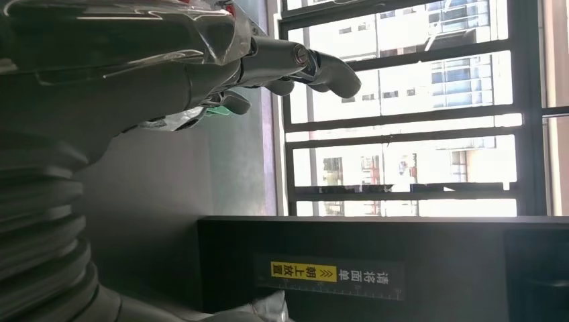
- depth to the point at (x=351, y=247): 360 mm
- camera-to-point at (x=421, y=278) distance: 336 mm
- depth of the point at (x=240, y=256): 413 mm
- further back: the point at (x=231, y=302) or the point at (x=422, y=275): the point at (x=231, y=302)
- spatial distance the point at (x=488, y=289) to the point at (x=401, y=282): 89 mm
